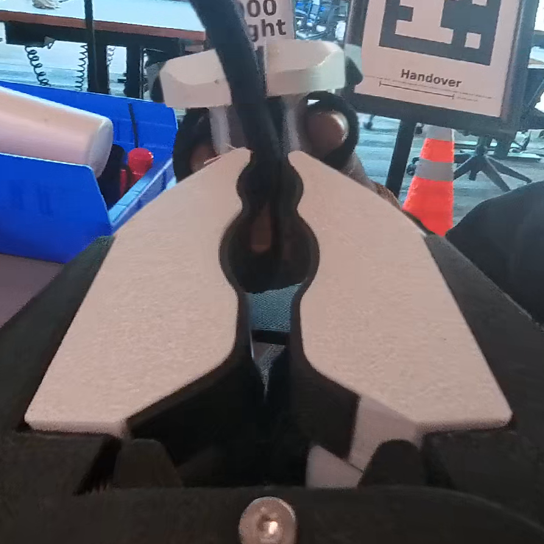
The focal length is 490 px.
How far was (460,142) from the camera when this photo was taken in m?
3.142

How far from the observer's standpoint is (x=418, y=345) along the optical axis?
76 mm

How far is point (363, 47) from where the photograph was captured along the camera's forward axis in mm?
591

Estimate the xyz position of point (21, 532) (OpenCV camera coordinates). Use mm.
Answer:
(-25, 25, 55)

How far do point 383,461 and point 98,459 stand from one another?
0.113 ft

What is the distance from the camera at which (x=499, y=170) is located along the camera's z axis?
8.986 feet

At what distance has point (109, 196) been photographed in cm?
53.6

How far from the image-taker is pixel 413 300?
83 mm

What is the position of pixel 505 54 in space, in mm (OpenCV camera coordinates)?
(308, -293, 601)

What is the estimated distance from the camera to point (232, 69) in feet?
0.341

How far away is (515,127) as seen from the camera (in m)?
0.623

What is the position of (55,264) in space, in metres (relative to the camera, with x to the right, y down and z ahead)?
(-0.191, -0.014, 0.438)

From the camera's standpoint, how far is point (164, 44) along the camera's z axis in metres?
1.670
